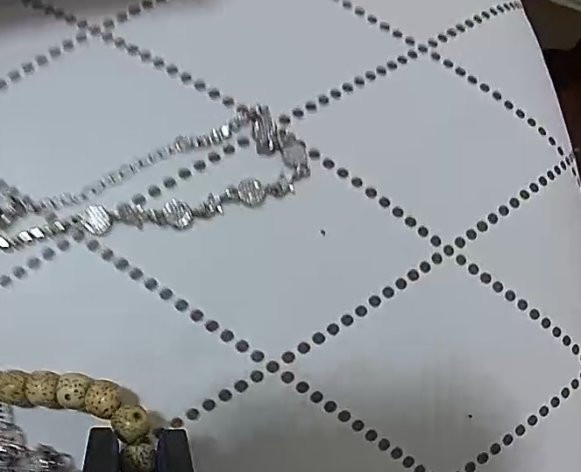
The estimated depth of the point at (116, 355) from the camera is 148 mm.
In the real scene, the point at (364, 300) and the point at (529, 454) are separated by 83 mm, point to point.
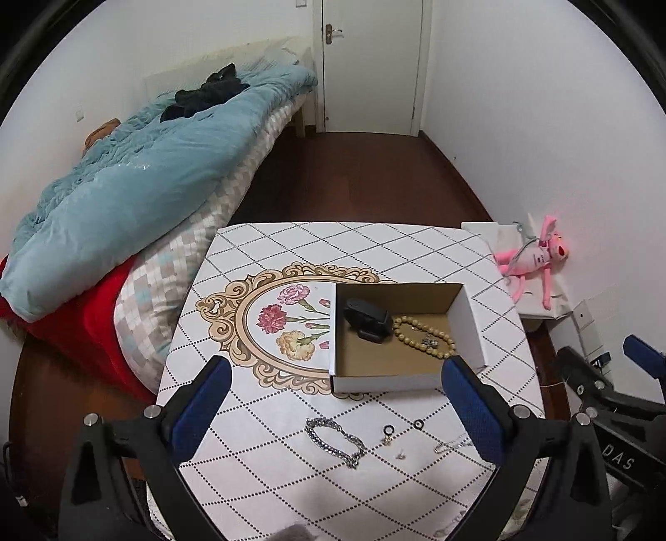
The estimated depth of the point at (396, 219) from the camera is 1214 mm.
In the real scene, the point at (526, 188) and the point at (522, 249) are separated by 323 mm, point to point.
